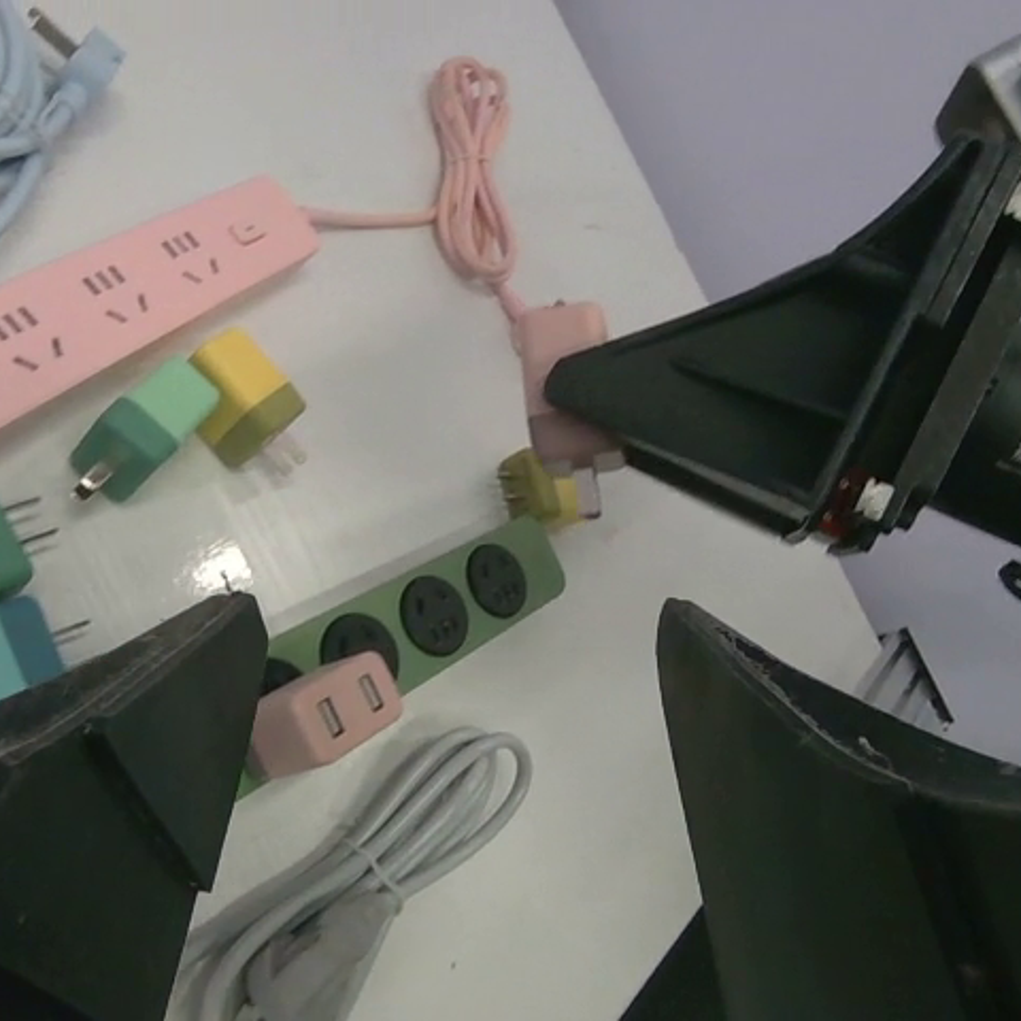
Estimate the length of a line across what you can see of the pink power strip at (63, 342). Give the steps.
Physical span ≈ 4.4 cm
Endpoints: (31, 273), (81, 381)
Span in pixels = √((81 - 31)² + (381 - 273)²) = 119 px
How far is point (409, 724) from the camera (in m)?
0.38
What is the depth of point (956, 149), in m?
0.20
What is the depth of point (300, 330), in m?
0.41
